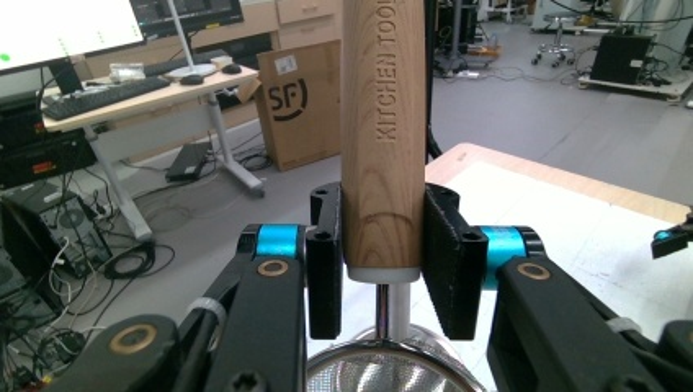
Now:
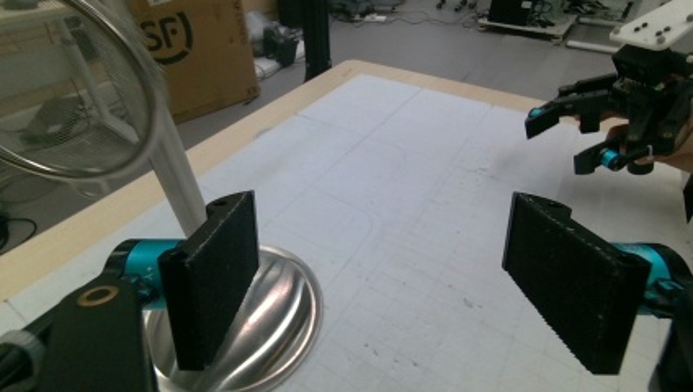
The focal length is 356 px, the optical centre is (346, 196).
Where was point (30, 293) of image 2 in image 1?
hidden
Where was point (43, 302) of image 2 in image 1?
hidden
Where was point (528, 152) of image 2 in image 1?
[652, 260]
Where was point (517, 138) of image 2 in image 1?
[638, 243]
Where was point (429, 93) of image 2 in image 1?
[544, 187]
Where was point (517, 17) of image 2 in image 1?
[625, 75]
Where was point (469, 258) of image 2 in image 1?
hidden
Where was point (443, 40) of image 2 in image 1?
[539, 97]
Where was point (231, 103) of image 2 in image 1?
[332, 154]
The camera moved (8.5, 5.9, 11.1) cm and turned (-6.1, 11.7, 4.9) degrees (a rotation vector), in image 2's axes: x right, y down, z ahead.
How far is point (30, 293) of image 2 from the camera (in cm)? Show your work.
In image 1: hidden, so can't triangulate
Estimated depth ≈ 31.3 cm
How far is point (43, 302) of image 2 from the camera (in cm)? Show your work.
In image 1: hidden, so can't triangulate
Estimated depth ≈ 30.5 cm
